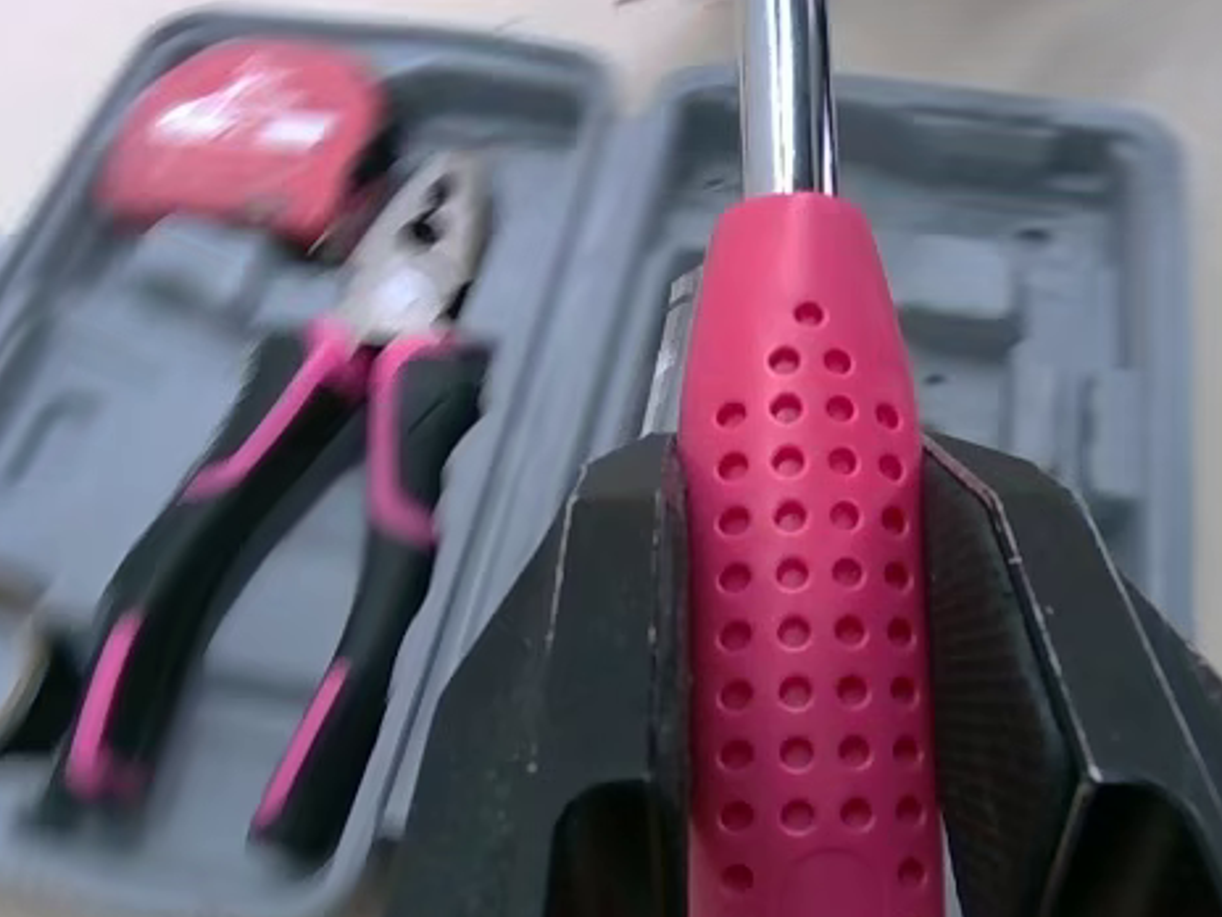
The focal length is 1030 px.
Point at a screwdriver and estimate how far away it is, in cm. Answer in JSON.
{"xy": [812, 807], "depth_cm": 7.9}
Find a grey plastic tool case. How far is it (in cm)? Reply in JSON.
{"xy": [64, 404], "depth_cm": 23.1}
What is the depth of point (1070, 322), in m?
0.230
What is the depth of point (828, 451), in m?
0.085
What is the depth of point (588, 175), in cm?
24.7
